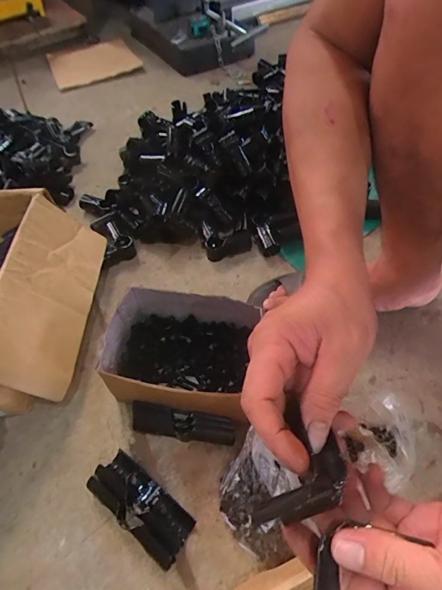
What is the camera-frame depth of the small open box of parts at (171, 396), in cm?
51.0
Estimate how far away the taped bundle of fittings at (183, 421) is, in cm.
48.6
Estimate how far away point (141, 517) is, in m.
0.42
